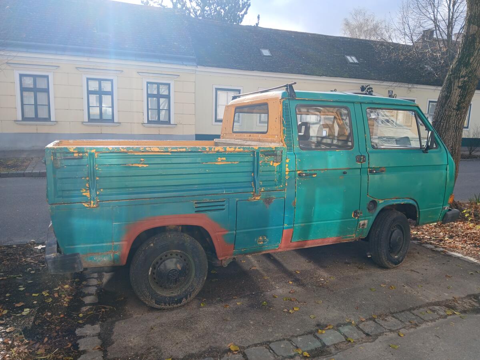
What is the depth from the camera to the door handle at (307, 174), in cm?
329.8
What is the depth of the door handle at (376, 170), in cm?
362.8
